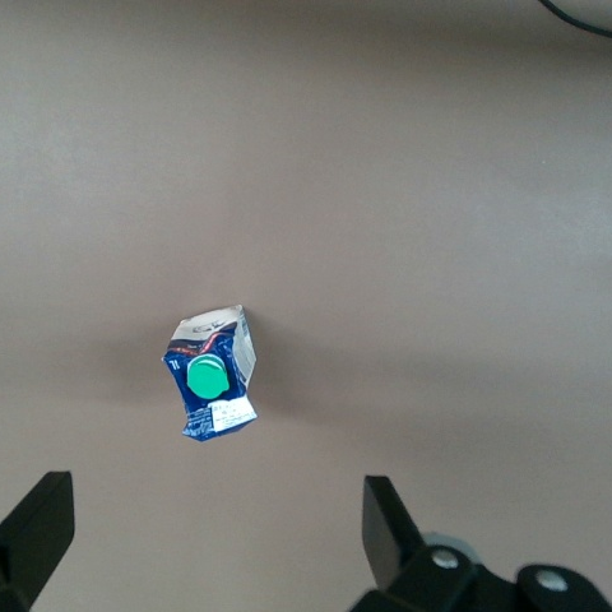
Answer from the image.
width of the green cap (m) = 0.031
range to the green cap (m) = 0.388
